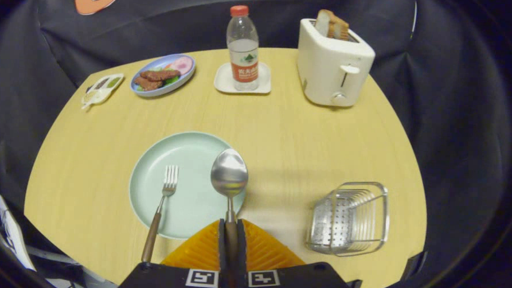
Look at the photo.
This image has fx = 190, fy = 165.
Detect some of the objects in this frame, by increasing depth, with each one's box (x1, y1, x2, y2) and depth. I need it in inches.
1. metal wire rack: [306, 182, 389, 256], 9.0 in
2. bread slice: [315, 9, 349, 41], 10.6 in
3. light green plate: [129, 131, 230, 239], 10.9 in
4. white toaster: [297, 18, 375, 107], 11.2 in
5. plastic water bottle: [226, 5, 259, 91], 11.4 in
6. fork with brown handle: [142, 165, 179, 262], 12.1 in
7. brown meat piece: [134, 76, 163, 91], 17.6 in
8. brown meat piece: [140, 70, 179, 81], 18.0 in
9. white square tray: [214, 62, 271, 94], 18.2 in
10. blue oval plate: [131, 54, 196, 97], 20.8 in

